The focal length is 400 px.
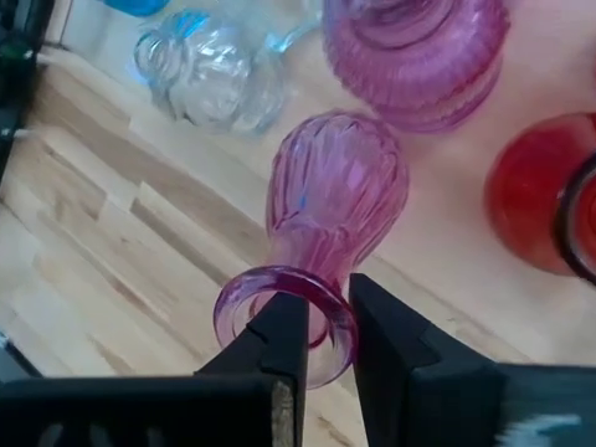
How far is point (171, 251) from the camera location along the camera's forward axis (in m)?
0.469

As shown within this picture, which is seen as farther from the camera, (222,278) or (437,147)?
(222,278)

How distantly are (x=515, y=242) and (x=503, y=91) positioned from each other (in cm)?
7.7

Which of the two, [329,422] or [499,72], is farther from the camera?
[329,422]

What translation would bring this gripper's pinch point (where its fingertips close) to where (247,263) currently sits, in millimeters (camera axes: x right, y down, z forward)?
(-63, 25, 324)

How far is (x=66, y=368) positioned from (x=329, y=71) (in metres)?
0.572

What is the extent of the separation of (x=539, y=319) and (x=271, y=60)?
7.98 inches

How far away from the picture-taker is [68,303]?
54.8cm

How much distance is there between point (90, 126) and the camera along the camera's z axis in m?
0.490

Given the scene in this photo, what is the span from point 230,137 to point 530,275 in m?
0.187

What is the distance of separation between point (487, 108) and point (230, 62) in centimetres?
12.8

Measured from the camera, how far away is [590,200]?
0.360 ft

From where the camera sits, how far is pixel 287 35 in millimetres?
233

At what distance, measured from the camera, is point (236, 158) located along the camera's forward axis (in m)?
0.258

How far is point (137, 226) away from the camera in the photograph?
1.589 ft

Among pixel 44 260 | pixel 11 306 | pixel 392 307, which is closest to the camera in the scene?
pixel 392 307

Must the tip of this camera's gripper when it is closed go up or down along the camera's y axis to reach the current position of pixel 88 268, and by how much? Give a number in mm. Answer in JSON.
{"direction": "down", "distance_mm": 42}

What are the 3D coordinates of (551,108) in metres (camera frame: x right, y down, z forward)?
(0.119, -0.054, 0.191)

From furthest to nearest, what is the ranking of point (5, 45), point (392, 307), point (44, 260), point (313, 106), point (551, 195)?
point (44, 260), point (5, 45), point (313, 106), point (551, 195), point (392, 307)

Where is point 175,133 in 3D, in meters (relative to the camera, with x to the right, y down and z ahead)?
(-0.137, -0.100, 0.445)

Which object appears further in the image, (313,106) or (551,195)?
(313,106)

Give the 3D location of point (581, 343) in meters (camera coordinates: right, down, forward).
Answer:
(0.139, 0.059, 0.199)

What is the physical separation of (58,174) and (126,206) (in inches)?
4.70

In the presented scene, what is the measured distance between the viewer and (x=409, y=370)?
0.063m

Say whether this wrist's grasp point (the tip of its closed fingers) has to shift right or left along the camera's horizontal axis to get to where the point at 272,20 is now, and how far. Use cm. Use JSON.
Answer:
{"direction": "left", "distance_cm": 2.3}

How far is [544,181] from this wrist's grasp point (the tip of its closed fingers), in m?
0.101

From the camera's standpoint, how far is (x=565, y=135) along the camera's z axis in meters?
0.156
